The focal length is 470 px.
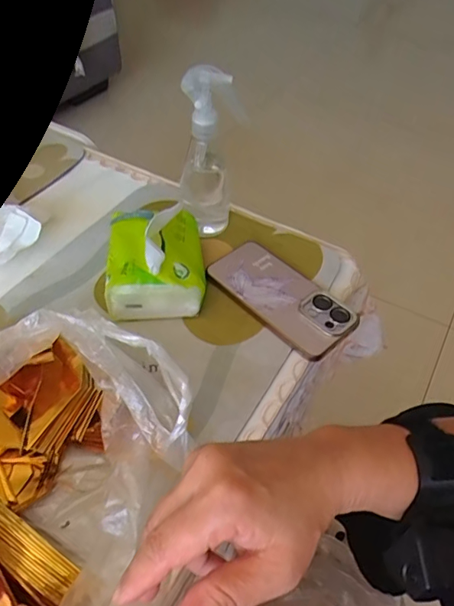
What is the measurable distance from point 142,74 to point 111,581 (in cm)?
177.7

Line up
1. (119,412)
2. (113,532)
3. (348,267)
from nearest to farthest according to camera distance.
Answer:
(113,532), (119,412), (348,267)

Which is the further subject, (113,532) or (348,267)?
(348,267)

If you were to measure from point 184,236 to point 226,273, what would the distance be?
0.195 feet

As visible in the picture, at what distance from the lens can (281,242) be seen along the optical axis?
56.7 cm

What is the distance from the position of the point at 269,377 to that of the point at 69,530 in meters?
0.204

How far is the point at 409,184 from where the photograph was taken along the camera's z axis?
1.167 meters

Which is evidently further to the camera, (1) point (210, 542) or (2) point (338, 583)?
(2) point (338, 583)

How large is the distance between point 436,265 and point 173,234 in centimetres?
71.1

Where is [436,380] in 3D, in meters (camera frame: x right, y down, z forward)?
(0.504, 0.187, 1.144)

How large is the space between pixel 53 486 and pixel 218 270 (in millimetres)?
260

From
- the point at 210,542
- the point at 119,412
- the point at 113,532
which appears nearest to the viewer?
the point at 210,542

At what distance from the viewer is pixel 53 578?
310mm

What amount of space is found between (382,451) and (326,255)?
0.296m

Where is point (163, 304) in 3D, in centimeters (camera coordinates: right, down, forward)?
(-6.1, 0.1, 46.1)

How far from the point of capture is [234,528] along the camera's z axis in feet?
0.733

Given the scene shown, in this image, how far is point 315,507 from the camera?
0.246 m

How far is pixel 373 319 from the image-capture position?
584mm

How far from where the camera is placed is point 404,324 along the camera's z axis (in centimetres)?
109.5

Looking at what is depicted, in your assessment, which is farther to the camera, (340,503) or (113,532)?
(113,532)

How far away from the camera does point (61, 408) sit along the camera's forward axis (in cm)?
36.5

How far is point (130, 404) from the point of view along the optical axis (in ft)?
1.099

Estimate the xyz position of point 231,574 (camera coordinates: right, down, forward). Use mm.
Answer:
(2, 127, 223)
